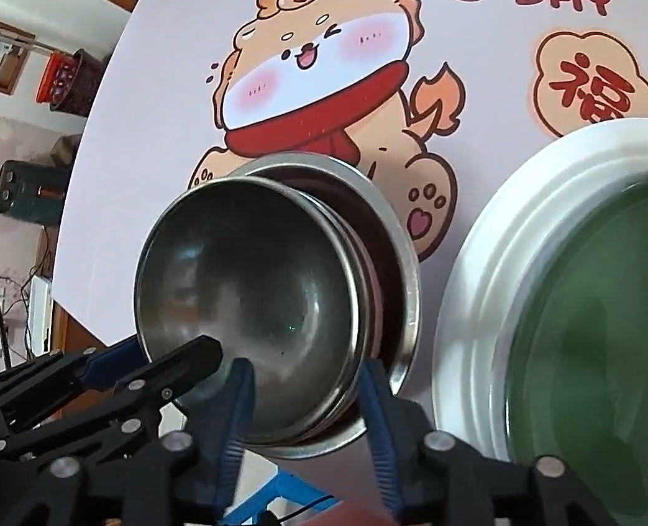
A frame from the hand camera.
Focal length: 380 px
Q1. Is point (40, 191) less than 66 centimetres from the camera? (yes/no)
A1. no

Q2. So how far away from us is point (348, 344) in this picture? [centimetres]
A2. about 15.0 centimetres

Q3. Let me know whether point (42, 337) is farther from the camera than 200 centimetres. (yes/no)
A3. no

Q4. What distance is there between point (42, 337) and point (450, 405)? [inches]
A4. about 61.4 inches

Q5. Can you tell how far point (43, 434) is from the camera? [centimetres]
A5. about 9.3 centimetres

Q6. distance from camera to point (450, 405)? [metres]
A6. about 0.164 metres

